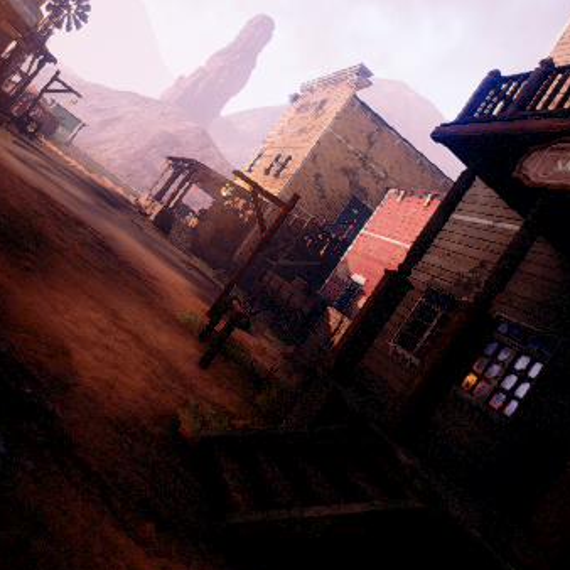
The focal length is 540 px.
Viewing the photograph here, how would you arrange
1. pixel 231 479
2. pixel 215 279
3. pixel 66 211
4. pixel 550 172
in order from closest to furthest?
pixel 231 479 < pixel 550 172 < pixel 66 211 < pixel 215 279

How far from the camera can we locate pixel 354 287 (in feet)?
65.5

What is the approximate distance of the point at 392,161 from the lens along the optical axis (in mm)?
27696

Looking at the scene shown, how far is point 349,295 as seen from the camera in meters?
20.0

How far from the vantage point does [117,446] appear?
411 centimetres

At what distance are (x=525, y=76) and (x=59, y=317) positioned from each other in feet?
21.4

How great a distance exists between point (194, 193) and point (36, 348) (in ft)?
214

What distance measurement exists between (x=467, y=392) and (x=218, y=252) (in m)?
17.9

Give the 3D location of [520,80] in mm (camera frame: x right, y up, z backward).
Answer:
(3159, 2790, -7085)

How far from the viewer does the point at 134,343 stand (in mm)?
6592

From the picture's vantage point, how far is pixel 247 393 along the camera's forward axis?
327 inches

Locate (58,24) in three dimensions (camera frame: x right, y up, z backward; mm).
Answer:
(-13214, 15111, -28418)

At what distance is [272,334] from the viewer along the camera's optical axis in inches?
694

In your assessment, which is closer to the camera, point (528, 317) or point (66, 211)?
point (528, 317)

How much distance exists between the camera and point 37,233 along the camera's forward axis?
8.12m

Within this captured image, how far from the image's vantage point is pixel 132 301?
851 centimetres

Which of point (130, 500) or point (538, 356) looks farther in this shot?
point (538, 356)

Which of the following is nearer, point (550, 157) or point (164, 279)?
point (550, 157)

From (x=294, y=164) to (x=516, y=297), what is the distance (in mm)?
18776

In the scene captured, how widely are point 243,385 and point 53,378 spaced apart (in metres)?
4.51

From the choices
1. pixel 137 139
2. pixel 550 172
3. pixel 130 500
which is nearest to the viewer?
pixel 130 500

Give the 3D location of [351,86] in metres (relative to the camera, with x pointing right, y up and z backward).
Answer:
(3.39, 10.23, -26.51)

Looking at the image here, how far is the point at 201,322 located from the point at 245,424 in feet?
11.0
